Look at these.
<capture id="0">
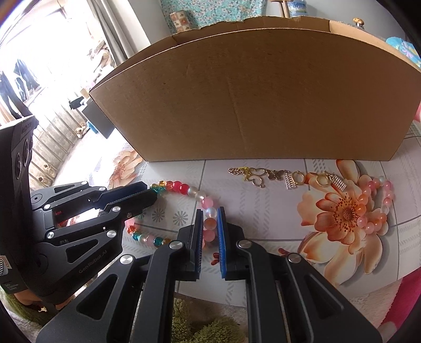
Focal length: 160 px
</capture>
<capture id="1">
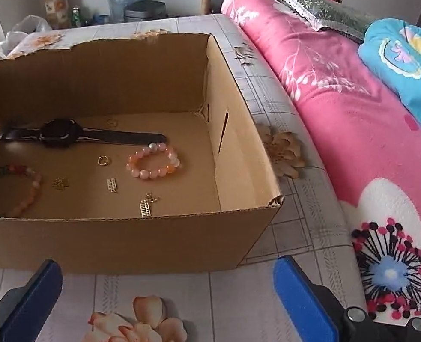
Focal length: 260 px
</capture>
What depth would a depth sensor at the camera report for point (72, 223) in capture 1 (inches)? 4.5 inches.
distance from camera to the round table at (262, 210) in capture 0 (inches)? 4.8 inches.
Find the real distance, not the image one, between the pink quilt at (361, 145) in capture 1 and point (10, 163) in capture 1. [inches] 17.7 inches.
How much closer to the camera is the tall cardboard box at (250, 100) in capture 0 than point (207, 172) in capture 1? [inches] 7.5 inches.
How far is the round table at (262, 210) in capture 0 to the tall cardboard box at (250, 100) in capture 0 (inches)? 3.2 inches.
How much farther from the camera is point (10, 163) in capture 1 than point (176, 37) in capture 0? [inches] 1.3 inches.
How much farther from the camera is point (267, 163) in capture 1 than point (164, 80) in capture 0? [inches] 2.3 inches.
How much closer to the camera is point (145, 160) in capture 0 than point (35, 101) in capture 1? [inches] 3.4 inches.
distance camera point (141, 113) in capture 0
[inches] 4.7 inches.
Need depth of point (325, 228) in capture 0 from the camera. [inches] 3.7 inches.
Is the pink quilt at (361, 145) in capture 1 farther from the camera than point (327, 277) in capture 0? Yep.
